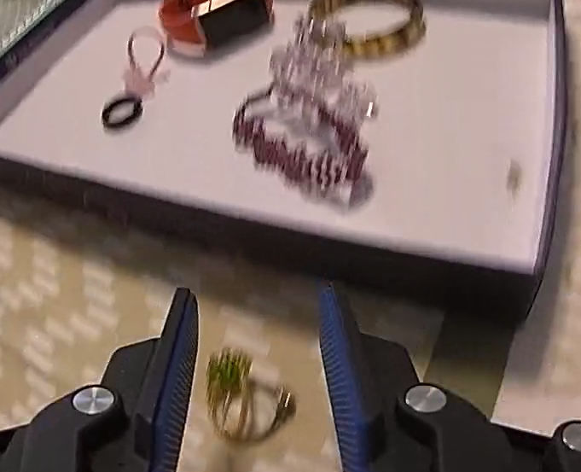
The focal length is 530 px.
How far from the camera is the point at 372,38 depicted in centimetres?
23.4

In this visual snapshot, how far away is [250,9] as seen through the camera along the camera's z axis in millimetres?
267

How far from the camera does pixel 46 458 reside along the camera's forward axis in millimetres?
65

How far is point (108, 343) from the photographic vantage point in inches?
6.92

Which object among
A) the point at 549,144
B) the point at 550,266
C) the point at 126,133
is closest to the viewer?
the point at 550,266

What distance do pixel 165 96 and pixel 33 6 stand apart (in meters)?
0.248

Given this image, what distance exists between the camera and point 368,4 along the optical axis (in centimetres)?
26.9

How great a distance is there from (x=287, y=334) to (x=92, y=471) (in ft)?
0.333

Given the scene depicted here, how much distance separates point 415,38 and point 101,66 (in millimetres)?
184

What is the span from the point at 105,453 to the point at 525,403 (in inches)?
4.51

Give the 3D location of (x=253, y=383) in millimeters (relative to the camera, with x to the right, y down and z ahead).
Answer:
(-11, 46, 158)

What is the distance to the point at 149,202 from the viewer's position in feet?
0.576

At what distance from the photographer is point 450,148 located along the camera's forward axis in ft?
0.647

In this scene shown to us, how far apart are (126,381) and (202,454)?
0.222ft

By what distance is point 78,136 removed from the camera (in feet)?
0.826

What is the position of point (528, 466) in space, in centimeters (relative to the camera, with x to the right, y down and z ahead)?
(3.8, 3.8, 7.2)

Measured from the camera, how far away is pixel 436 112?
0.691ft

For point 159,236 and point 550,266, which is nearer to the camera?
point 550,266

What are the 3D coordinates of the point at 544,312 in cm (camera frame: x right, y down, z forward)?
(7.9, 2.6, 15.0)

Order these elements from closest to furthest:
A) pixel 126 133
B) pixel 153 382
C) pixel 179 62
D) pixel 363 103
pixel 153 382
pixel 363 103
pixel 126 133
pixel 179 62

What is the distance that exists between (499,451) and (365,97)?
6.94 inches

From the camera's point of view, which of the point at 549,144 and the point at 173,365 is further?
the point at 549,144

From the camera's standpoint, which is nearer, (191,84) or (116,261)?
(116,261)
